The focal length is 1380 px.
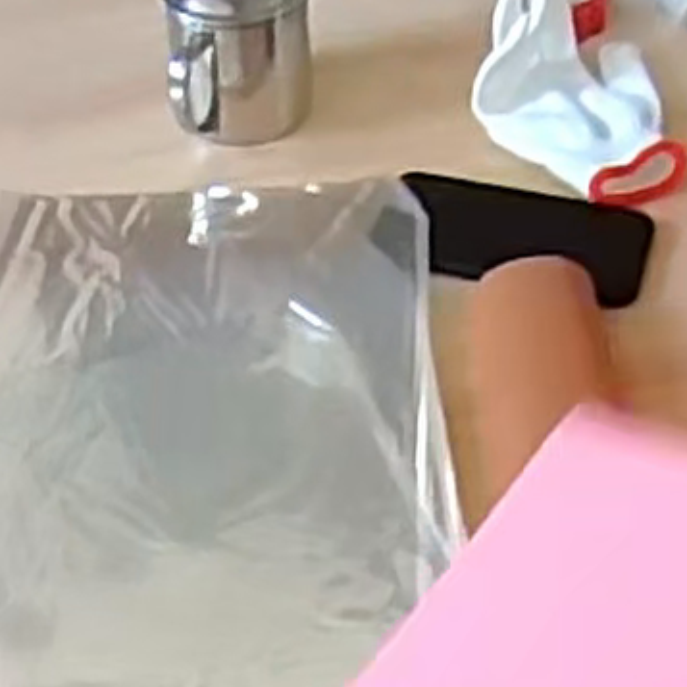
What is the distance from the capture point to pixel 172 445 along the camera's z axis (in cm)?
67.0

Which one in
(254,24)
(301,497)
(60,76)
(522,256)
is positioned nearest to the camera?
(301,497)

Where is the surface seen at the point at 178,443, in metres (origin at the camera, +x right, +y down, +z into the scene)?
(-0.081, 0.049, 0.671)

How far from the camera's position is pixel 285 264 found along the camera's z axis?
0.752 m

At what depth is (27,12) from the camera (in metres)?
0.932

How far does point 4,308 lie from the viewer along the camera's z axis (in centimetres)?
72.5

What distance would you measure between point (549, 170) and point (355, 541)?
0.296 metres

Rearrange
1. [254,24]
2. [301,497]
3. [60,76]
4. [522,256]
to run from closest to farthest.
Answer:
[301,497], [522,256], [254,24], [60,76]

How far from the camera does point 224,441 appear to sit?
2.204 feet

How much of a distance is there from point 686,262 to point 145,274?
29.3cm

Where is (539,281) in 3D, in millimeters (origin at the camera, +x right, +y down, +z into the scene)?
(101, -31, 722)

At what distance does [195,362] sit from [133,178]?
201 mm

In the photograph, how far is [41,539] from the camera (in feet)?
2.059

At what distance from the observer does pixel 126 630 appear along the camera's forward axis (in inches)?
23.81

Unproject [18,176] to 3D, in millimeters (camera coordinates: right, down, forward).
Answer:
(-201, -103, 852)

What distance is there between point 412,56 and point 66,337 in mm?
297

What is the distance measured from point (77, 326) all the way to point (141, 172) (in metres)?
0.177

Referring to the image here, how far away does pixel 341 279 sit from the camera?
74.0 cm

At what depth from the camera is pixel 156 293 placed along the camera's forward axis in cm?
73.5

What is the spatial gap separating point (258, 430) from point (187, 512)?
0.190 ft

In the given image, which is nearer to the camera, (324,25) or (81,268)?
(81,268)

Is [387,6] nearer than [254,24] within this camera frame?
No
